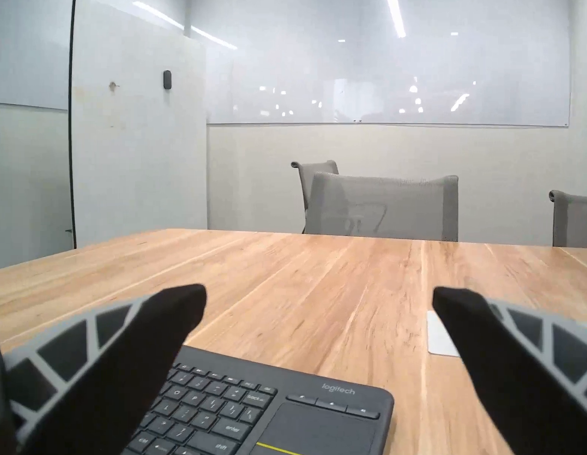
viewer distance to the touchpad at [313, 434] - 26.3 centimeters
the point at [370, 227] observed depth - 111.3 centimeters
the point at [62, 69] or the point at [535, 277] in front - the point at [535, 277]
farthest of the point at [265, 114] and the point at [357, 211] - the point at [265, 114]
closest to lens, the point at [402, 184] or the point at [504, 44] - the point at [402, 184]
the point at [62, 69] → the point at [535, 277] length - 247.4 centimeters
